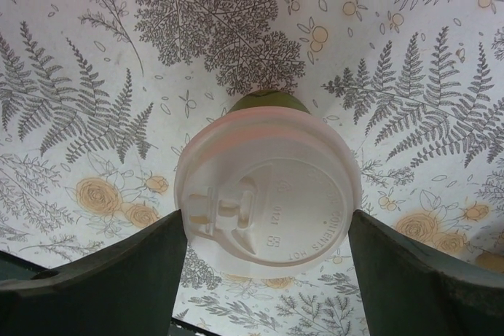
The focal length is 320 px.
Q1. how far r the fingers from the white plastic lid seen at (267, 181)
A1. Approx. 1.0 inches

